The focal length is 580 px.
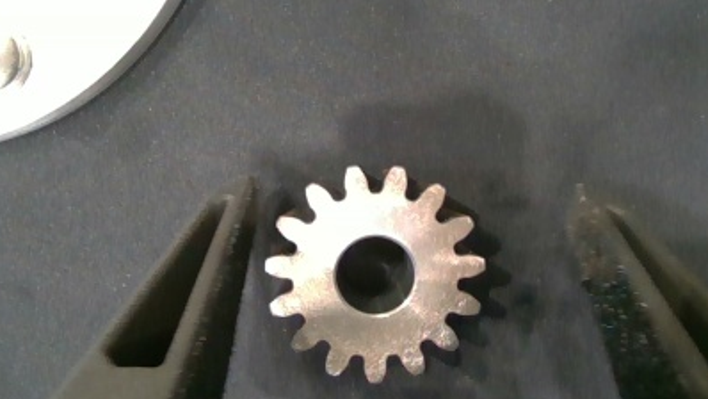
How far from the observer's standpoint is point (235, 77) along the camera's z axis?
0.440 ft

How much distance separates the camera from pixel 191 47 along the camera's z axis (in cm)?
13.4

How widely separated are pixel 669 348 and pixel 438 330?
43 millimetres

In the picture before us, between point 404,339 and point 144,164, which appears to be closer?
point 404,339

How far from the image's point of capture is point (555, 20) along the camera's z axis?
0.135 metres

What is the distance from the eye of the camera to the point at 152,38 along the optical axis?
0.430 ft

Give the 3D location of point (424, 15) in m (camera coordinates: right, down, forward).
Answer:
(0.016, -0.042, 0.134)

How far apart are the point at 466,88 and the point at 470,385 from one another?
0.234 feet

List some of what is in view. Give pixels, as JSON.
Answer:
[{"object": "smaller gear", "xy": [374, 273]}]

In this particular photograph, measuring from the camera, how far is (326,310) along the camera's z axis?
0.112 metres

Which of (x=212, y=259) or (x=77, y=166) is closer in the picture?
(x=212, y=259)

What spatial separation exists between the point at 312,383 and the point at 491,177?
6.5cm

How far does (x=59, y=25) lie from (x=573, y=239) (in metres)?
0.124

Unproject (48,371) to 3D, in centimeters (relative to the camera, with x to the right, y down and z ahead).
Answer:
(-7.2, 4.1, 13.6)

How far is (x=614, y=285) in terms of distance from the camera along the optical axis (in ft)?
0.329

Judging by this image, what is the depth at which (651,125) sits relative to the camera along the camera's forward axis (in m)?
0.137

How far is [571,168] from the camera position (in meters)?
0.137
